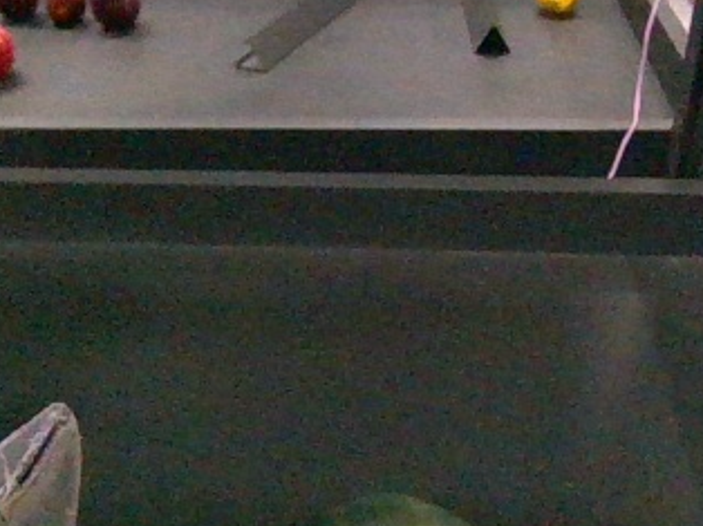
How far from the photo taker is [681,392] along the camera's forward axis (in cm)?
69.5

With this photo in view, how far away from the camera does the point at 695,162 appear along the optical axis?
0.874 meters

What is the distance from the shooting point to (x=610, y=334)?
0.753 meters

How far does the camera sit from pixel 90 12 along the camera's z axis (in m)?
1.518

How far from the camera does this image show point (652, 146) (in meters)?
0.912

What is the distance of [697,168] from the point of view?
87.7 centimetres

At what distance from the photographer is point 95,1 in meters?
1.422

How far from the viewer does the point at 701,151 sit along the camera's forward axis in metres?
0.867
